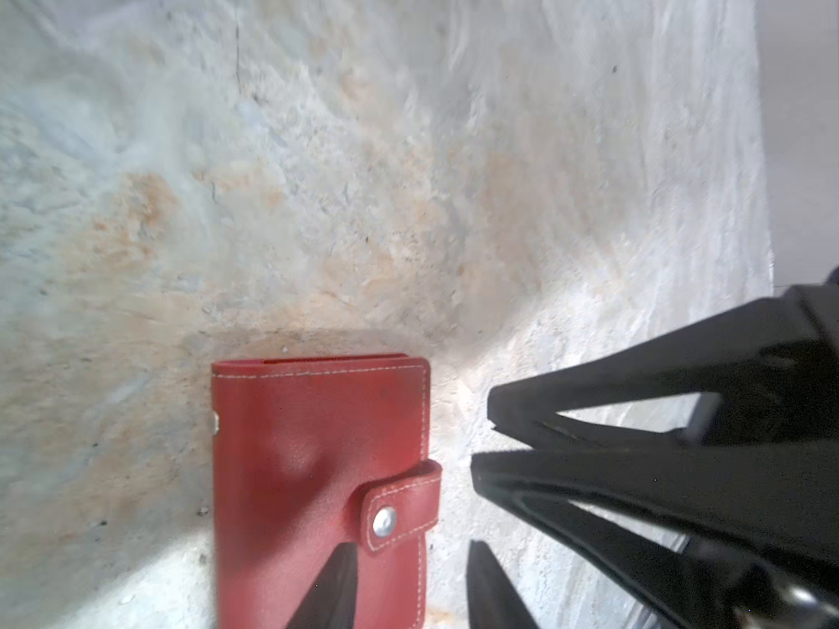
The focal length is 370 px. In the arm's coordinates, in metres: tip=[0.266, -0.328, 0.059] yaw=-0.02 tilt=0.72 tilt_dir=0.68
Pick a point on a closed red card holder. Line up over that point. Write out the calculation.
Closed red card holder: pixel (319, 454)
Going straight down, the gripper lands at: (346, 505)
Offset right in the picture ≈ -0.009 m
Offset up in the picture ≈ 0.018 m
Picture right, in the arm's axes = (cos(yaw), sin(yaw)) = (cos(-0.02), sin(-0.02)) = (1.000, -0.020)
Picture up, in the arm's axes = (-sin(yaw), cos(yaw)) = (0.020, 1.000)
Move = offset right × picture right + offset up × picture up = -0.009 × (1.000, -0.020) + 0.018 × (0.020, 1.000) = (-0.009, 0.018) m
New position = tip + move = (0.266, -0.328) + (-0.009, 0.018) = (0.257, -0.310) m
Length of the move = √((-0.009)² + 0.018²) = 0.02012 m
Lined up already (within 0.02 m)? 0.02012 ≥ 0.02, so no
